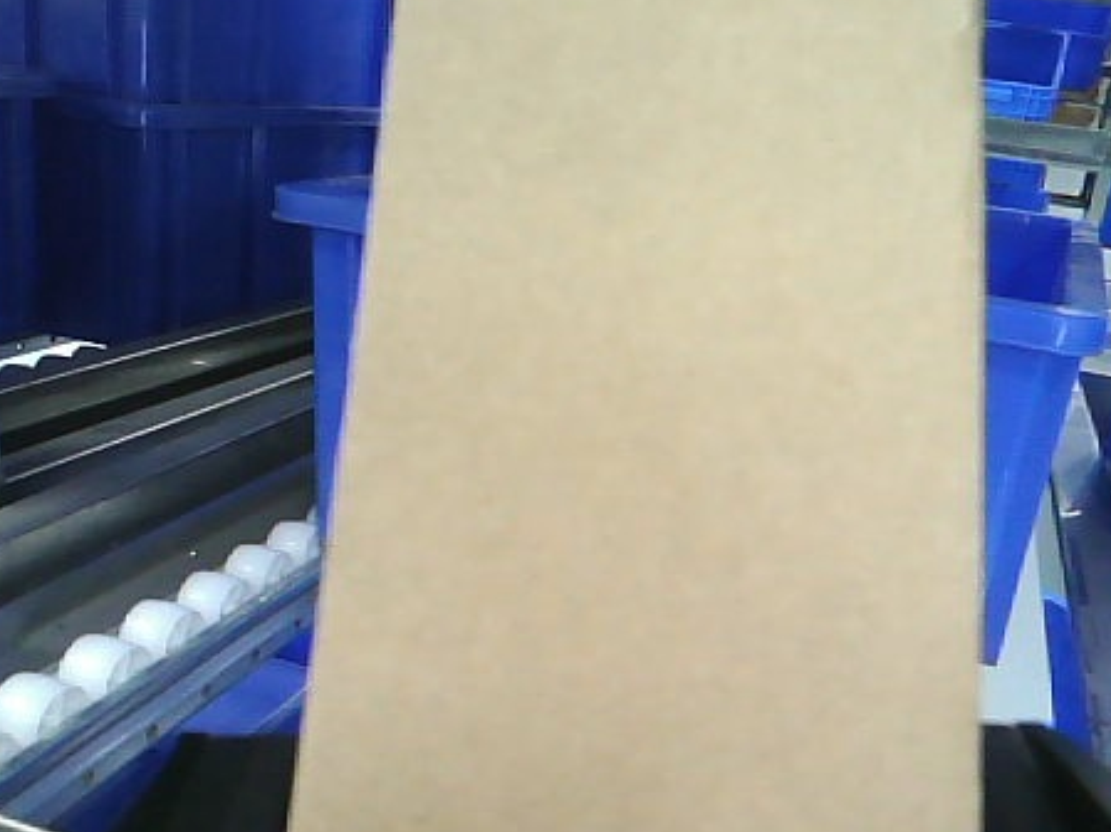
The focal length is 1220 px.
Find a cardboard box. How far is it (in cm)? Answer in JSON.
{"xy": [647, 419], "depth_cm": 8.7}
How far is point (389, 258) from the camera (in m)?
0.09
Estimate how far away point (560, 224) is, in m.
0.09
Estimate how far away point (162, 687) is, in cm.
50.6
